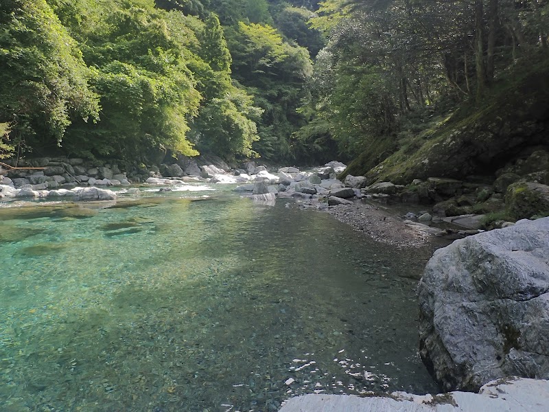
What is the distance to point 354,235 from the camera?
7.30m

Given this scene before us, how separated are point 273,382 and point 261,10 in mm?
56746

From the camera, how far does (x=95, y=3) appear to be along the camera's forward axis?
23.5 meters

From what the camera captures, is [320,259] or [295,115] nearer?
[320,259]

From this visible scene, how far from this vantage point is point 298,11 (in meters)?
51.3

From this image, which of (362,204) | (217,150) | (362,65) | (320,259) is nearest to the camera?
(320,259)

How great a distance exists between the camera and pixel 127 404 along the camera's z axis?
2.39m

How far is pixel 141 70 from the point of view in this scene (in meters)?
21.3

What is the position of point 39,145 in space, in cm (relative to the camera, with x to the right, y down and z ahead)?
(-1259, -322, 1930)

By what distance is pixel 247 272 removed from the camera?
5.09 m

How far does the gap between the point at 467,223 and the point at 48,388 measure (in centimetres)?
809

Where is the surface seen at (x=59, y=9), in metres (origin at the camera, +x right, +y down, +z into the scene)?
(-11.60, -10.60, 19.42)

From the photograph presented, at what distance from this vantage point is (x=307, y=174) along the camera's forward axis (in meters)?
26.2

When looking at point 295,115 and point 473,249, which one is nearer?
point 473,249

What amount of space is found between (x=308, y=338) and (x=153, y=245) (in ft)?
14.1

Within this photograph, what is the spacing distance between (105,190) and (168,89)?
990cm

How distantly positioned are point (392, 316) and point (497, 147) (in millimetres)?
8698

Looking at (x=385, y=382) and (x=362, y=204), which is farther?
(x=362, y=204)

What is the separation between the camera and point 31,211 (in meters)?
10.2

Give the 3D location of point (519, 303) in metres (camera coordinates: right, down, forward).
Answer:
(1.46, 0.58, 2.14)

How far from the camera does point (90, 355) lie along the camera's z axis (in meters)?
2.95

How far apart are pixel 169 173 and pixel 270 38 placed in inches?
935

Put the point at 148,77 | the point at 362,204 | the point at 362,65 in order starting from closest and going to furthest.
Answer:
1. the point at 362,204
2. the point at 362,65
3. the point at 148,77
